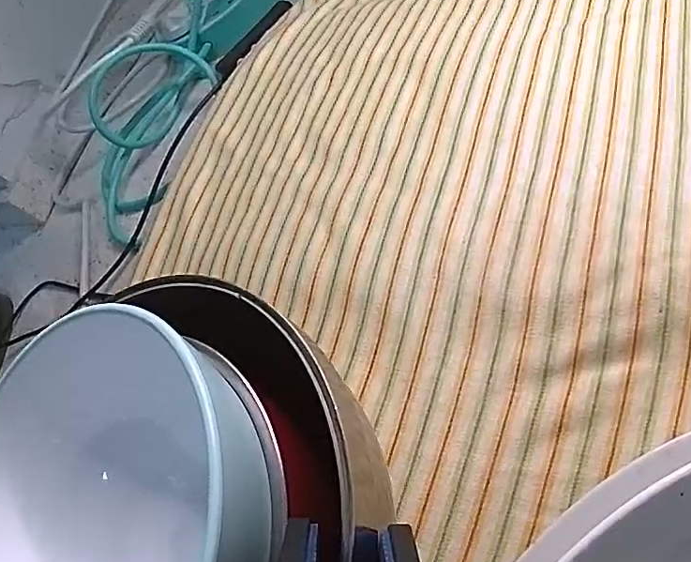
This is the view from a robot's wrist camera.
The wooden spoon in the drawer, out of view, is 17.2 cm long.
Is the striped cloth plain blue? No, it isn't.
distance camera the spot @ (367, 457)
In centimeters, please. 13.2cm
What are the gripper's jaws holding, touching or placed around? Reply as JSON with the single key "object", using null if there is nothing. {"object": "rim of the outermost bowl in the stack"}
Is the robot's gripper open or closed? The gripper is open, with a gap between its jaws.
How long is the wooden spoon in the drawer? The wooden spoon is 17.2 cm long.
